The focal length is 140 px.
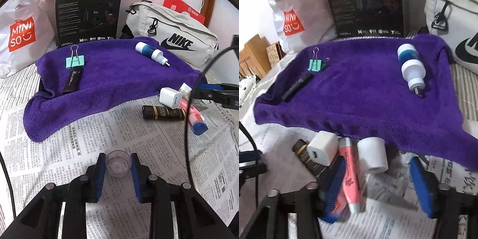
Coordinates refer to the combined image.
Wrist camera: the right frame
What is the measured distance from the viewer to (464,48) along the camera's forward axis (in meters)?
0.171

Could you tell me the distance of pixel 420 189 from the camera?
7.7cm

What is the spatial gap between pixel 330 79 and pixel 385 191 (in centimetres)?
21.2

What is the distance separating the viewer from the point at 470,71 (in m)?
0.198

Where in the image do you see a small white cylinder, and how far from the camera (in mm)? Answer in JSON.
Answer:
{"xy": [373, 155], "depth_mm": 128}

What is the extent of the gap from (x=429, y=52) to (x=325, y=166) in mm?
254

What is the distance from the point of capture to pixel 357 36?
37.0 centimetres

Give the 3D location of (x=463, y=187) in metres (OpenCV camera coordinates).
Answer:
(0.107, 0.072, 0.103)

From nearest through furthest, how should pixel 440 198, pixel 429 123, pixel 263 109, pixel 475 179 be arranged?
pixel 440 198 < pixel 475 179 < pixel 429 123 < pixel 263 109

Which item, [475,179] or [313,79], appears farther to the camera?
[313,79]

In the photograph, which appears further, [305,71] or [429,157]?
[305,71]

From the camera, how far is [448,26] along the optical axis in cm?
17.2

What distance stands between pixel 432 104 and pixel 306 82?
9.43 inches

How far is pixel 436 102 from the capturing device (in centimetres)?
16.9

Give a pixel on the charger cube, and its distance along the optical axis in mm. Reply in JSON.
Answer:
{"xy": [323, 150], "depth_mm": 140}

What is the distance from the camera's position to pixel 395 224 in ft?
0.347

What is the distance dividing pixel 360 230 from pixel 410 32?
46.6 centimetres

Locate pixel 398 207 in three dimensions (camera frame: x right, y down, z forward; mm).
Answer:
(37, 88, 116)

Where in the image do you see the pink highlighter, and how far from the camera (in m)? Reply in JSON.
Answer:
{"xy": [350, 173], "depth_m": 0.139}

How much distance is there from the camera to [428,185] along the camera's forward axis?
6.9cm
